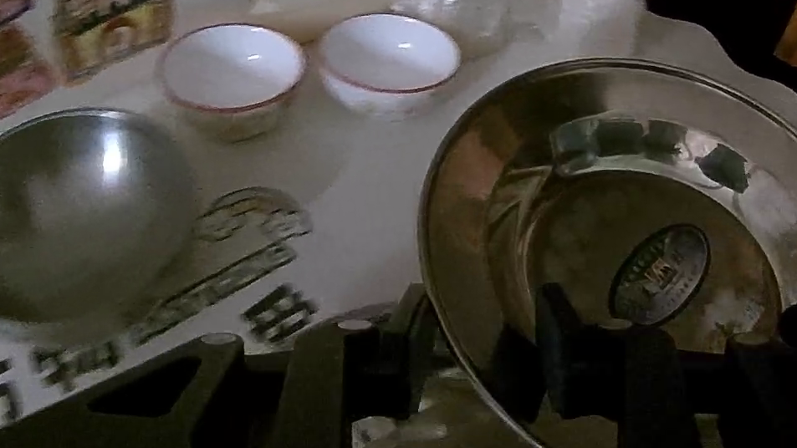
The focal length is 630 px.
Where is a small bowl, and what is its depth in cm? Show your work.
Position in the image: (383, 65)
Endpoints: (319, 50), (449, 79)
Span in the image = √((449 - 319)² + (79 - 50)²) = 133 px
Physical span ≈ 8.2 cm
Depth = focal length × physical span / span in the image = 630 × 8.2 / 133 = 38.8 cm
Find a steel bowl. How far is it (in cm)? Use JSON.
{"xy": [58, 227], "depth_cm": 23.5}
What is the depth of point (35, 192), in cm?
23.5
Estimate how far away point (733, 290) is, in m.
0.192
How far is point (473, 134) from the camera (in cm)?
19.5
